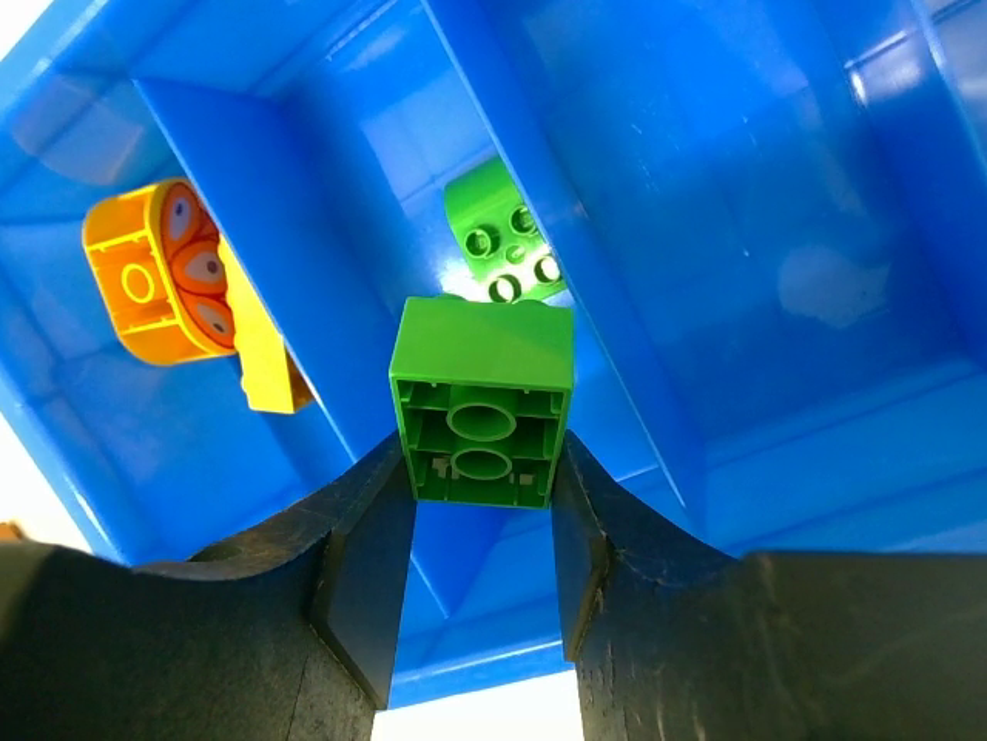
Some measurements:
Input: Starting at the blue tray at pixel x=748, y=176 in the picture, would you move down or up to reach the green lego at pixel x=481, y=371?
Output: down
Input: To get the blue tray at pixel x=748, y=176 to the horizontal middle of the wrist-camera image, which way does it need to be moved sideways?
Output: left
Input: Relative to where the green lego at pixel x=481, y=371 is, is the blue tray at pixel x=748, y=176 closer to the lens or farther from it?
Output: farther
